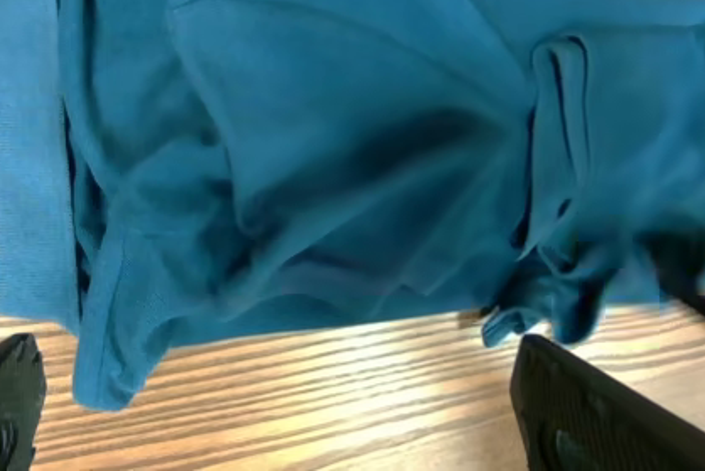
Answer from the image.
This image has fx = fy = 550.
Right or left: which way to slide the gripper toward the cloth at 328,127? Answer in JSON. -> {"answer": "right"}
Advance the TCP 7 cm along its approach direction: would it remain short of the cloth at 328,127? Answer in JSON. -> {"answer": true}
